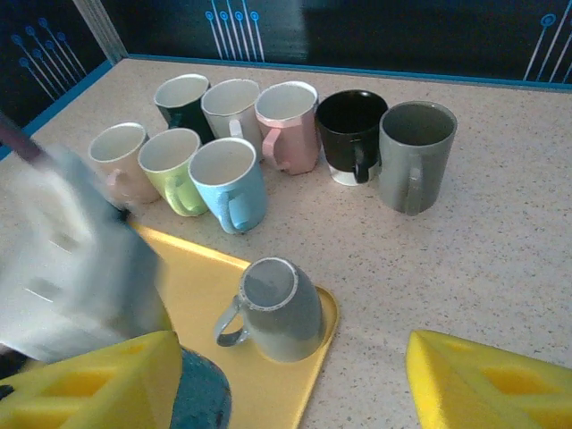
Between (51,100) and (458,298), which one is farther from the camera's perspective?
(51,100)

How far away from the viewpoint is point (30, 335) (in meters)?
0.115

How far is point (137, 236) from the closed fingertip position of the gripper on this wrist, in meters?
0.077

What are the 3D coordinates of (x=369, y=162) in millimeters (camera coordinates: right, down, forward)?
(101, -69, 430)

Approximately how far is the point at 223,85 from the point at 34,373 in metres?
0.486

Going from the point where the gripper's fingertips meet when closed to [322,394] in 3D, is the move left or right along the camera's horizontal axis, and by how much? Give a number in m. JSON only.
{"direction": "right", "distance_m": 0.032}

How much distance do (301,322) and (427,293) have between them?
15.8 centimetres

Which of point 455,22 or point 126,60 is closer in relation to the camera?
point 455,22

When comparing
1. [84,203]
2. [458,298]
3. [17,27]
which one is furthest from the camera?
[17,27]

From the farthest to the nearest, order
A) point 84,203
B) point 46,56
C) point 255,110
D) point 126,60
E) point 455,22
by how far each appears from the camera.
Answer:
1. point 126,60
2. point 46,56
3. point 455,22
4. point 255,110
5. point 84,203

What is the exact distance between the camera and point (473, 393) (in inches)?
2.41

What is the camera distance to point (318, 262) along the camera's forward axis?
42.5 centimetres

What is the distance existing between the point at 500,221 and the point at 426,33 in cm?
36.8

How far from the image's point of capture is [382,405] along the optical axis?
1.052ft

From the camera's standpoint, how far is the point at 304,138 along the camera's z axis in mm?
454

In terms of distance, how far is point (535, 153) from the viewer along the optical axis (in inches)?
18.64

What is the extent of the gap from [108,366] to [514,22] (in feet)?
2.261

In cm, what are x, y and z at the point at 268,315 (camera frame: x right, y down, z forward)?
(-1.5, 7.9, 28.6)

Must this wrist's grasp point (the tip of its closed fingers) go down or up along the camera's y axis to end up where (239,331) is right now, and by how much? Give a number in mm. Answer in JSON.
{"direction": "down", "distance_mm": 83}

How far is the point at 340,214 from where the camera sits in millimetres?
464

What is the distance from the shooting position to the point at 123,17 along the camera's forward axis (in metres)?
0.837

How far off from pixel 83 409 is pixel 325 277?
14.39 inches

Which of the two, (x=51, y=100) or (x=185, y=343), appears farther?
(x=51, y=100)

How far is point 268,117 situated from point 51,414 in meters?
0.442

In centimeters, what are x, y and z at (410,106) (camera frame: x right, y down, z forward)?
(14.2, -12.9, 40.2)

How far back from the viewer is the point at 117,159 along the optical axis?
44.9 centimetres

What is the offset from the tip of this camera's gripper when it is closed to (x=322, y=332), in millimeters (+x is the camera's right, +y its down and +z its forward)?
(34, 81, 261)
